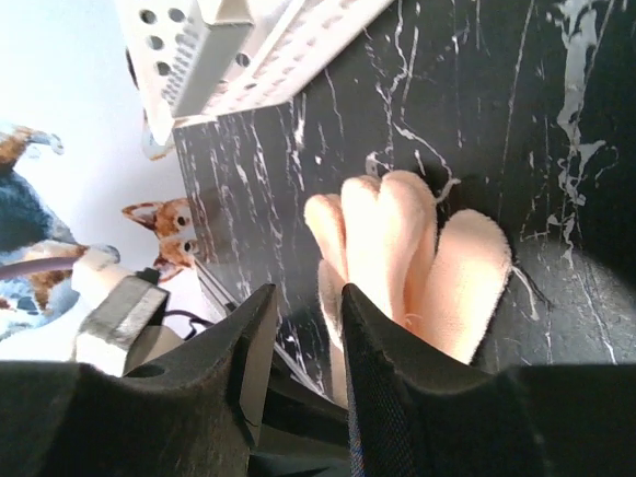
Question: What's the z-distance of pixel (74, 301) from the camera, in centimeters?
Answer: Roughly 69.9 centimeters from the viewpoint.

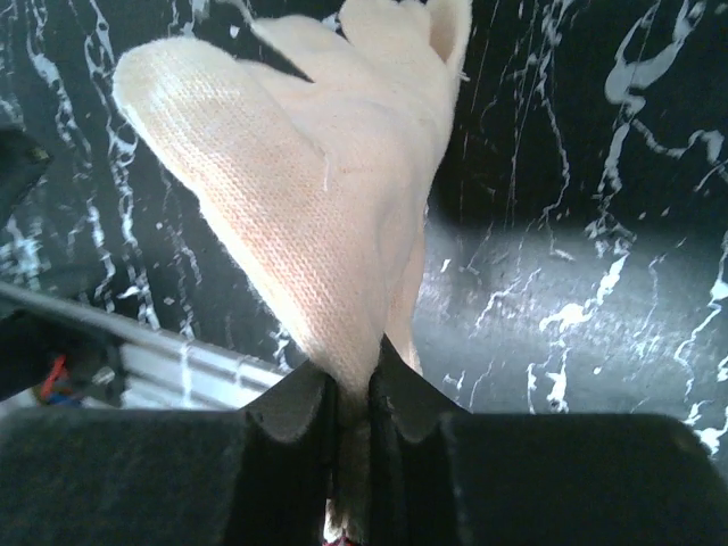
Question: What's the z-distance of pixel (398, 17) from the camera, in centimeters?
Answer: Roughly 18.7 centimeters from the viewpoint.

